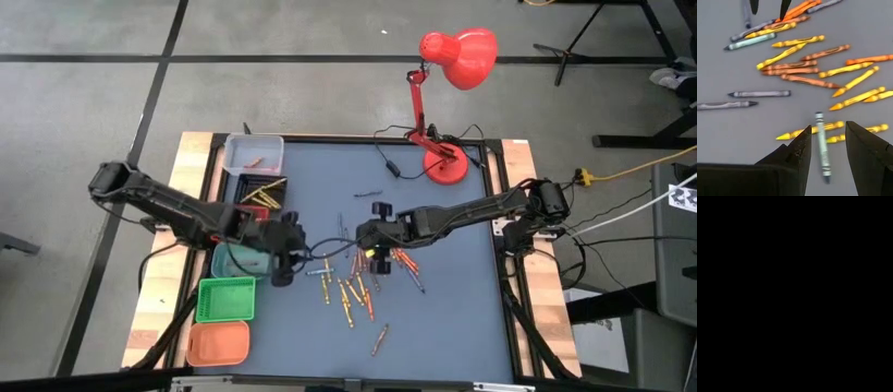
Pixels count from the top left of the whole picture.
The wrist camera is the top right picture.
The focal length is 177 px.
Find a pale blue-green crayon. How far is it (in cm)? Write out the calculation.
Pixel: (821, 142)
Opposite edges: (818, 111), (828, 183)
Span in the image = √((828 − 818)² + (183 − 111)²) = 73 px
Actual span ≈ 9.0 cm
Distance from the camera = focal length × actual span / span in the image = 177 × 9.0 / 73 = 21.8 cm
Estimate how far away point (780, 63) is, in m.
0.288
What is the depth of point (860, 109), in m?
0.259
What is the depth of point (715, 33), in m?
0.310
